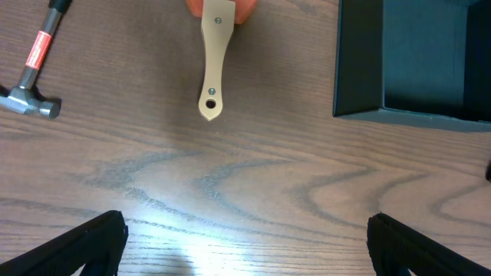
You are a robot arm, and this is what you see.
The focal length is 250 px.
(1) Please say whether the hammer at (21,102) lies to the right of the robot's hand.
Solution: No.
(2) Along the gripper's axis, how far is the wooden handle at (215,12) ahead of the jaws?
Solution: Around 0.221 metres.
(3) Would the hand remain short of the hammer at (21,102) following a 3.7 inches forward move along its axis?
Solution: Yes.
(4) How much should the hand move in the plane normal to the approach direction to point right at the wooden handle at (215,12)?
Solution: 0.033 metres left and 0.076 metres up.
